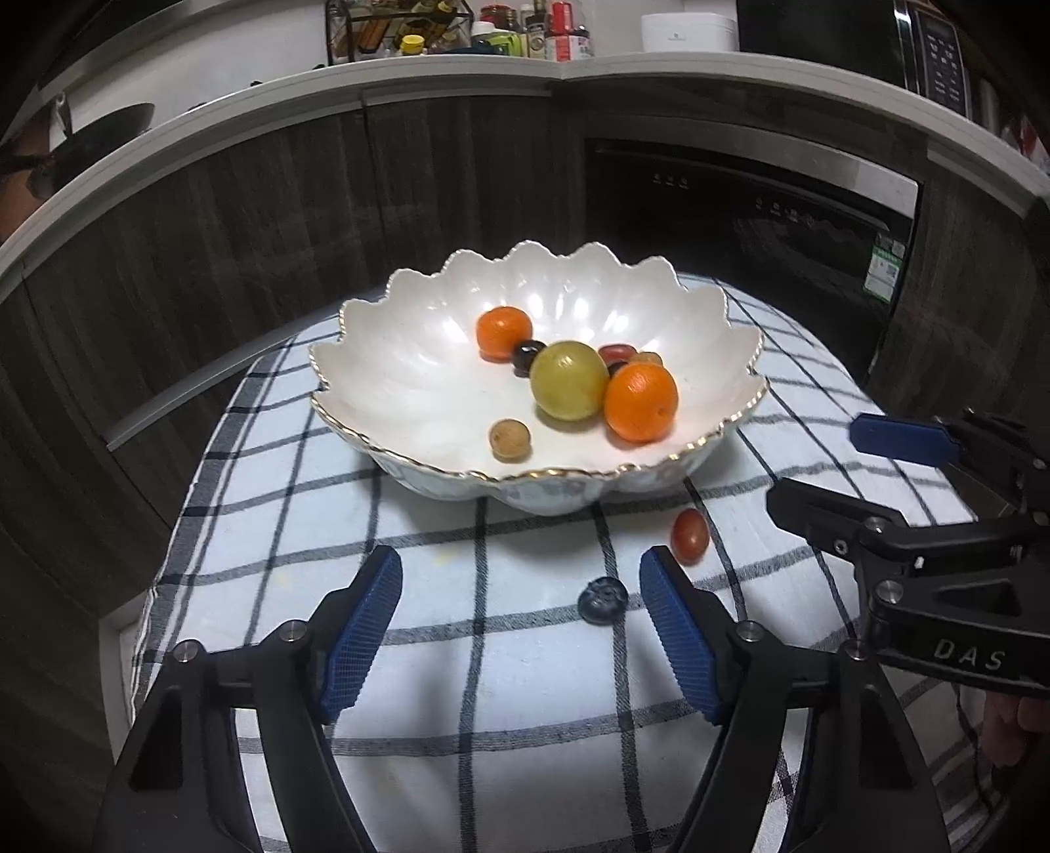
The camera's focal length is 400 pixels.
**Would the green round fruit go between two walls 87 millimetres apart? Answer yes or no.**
Yes

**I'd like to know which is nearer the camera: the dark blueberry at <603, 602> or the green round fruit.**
The dark blueberry

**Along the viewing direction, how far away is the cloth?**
132 millimetres

